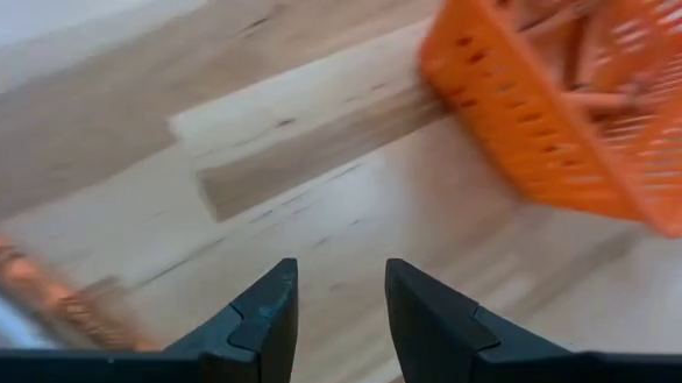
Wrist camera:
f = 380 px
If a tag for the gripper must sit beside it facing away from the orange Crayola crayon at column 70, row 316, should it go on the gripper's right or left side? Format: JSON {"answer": "right"}
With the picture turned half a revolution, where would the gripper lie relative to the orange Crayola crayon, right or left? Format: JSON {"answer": "left"}
